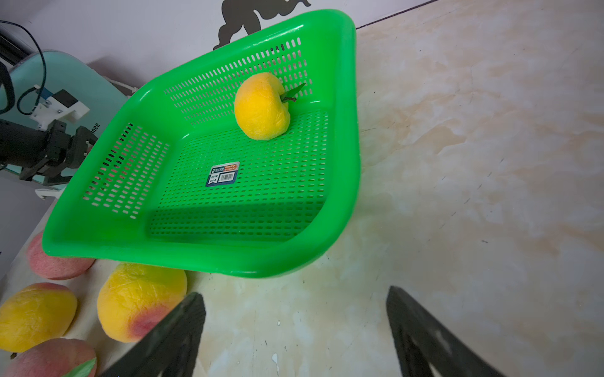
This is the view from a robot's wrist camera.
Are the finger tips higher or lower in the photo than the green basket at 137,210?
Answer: Lower
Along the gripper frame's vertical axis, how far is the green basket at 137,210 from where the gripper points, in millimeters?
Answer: Down 95 millimeters
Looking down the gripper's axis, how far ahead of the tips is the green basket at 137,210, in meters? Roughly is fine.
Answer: 0.21 meters
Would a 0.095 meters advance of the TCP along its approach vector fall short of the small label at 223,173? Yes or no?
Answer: Yes
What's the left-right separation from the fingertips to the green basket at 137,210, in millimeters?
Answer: Left 249 millimeters
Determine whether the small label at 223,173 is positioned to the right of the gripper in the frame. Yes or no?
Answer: No
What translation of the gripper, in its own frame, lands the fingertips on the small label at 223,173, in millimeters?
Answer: Left 110 millimeters, then down 41 millimeters, then forward 224 millimeters
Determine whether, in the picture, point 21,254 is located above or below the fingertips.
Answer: Above
